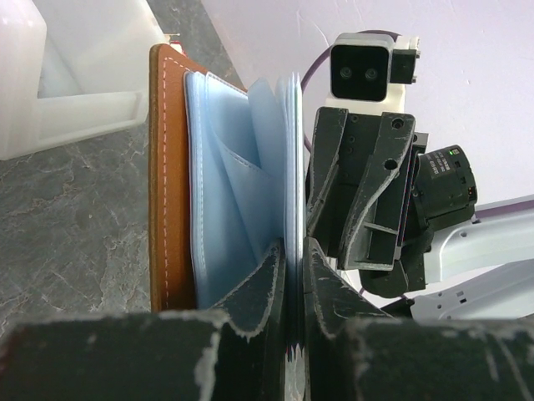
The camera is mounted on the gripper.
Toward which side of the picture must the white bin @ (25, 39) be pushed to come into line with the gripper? Right
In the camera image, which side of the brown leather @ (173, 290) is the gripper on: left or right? Right
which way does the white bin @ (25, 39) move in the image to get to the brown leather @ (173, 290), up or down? Down
